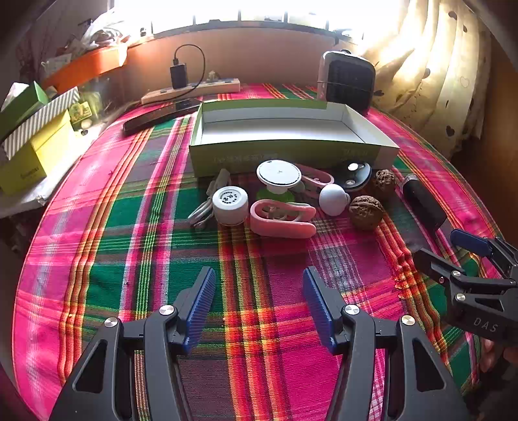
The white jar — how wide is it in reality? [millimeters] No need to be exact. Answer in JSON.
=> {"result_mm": 26}
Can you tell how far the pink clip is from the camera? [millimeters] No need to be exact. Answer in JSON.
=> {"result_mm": 140}
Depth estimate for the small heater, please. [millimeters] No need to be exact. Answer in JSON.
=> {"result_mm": 282}
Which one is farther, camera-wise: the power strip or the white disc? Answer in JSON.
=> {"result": "power strip"}
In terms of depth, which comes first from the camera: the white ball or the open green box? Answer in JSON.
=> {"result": "white ball"}
